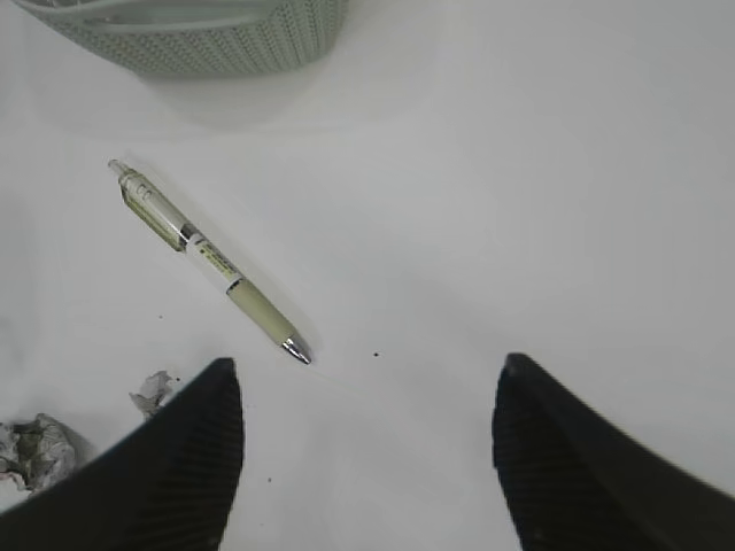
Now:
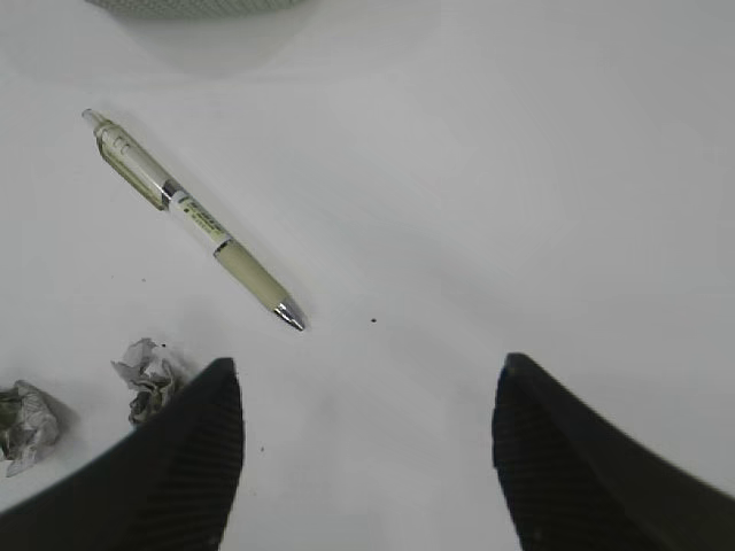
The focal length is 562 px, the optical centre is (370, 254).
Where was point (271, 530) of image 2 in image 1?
out of view
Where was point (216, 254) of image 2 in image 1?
[229, 292]
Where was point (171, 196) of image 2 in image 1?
[188, 239]
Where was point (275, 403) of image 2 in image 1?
[282, 434]
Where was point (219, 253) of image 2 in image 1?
[232, 291]
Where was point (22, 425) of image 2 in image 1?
[42, 456]
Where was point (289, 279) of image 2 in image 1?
[297, 315]
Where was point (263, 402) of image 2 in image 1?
[271, 433]
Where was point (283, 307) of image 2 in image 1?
[290, 341]
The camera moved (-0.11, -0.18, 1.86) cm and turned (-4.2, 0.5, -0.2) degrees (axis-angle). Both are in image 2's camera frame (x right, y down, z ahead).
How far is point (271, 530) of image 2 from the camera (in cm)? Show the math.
In image 1: out of view, so can't triangulate
Estimated depth ≈ 26.6 cm
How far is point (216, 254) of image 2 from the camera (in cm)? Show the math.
In image 1: (229, 292)
Lens distortion: small
Without the rotation = (229, 292) rotated by (4.2, -0.5, 0.2) degrees = (224, 250)
Parallax in x = 224 - 216 = 8 px, too small to triangulate
Estimated depth ≈ 26.4 cm
